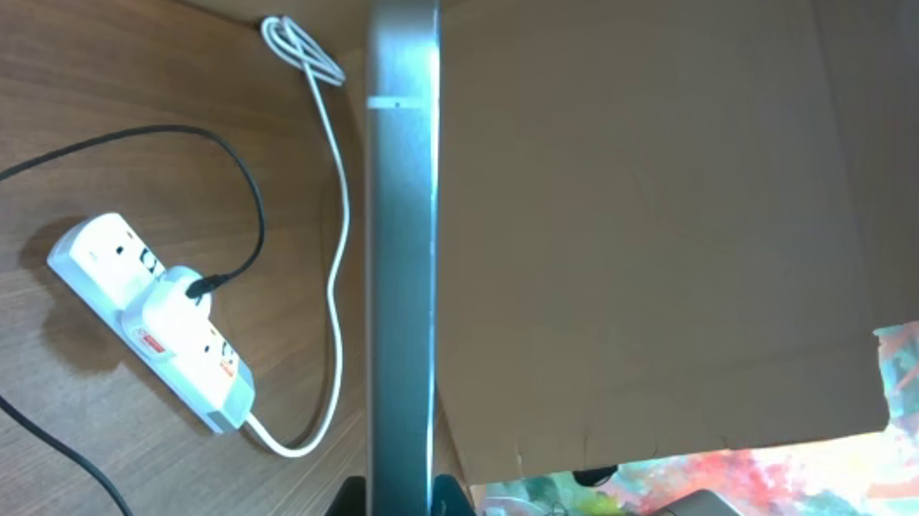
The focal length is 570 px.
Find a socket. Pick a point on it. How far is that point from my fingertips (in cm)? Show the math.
Where the fingertips would meet: at (398, 505), depth ≈ 9.5 cm
Socket: at (103, 261), depth ≈ 39.6 cm
Ahead = object depth - fingertip depth = 39.6 - 9.5 = 30.1 cm
Right of the fingertips ≈ -21.2 cm
Down from the fingertips ≈ -6.5 cm
Straight-line distance = √(ahead² + right² + down²) = √(30.1² + (-21.2)² + (-6.5)²) = 37.4 cm
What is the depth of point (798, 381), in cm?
81.6
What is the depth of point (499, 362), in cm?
93.7
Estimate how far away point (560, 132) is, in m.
0.829
